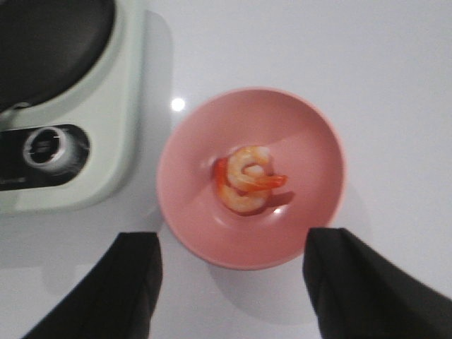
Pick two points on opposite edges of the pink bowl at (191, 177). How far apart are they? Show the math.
Actual span: about 13.5 cm
Opposite edges: (187, 247), (313, 108)
Span in pixels = sqrt((313 - 187)^2 + (247 - 108)^2) = 188 px
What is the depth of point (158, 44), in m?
0.371
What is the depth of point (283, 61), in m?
0.341
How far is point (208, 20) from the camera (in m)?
0.372
